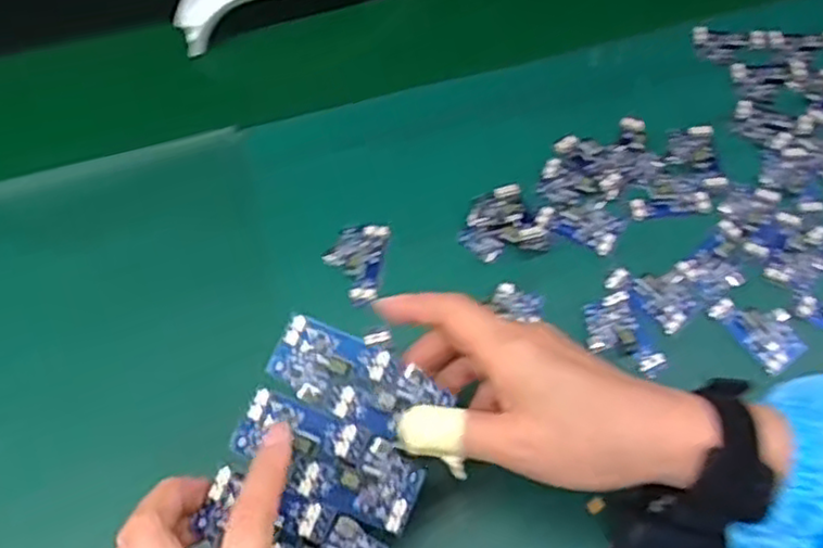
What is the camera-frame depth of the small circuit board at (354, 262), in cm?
47.2
